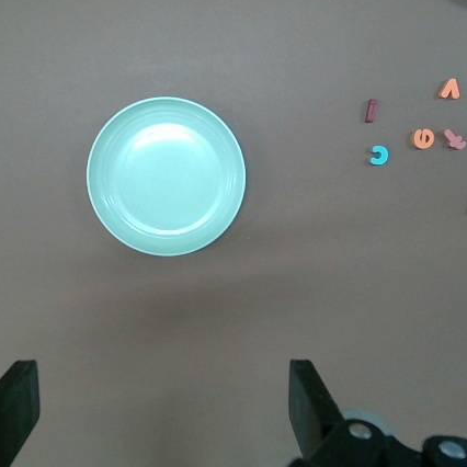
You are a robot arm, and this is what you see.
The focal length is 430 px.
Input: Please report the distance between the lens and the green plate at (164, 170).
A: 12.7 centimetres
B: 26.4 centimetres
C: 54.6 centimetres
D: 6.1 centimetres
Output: C
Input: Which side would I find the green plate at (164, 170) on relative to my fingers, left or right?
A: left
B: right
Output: A
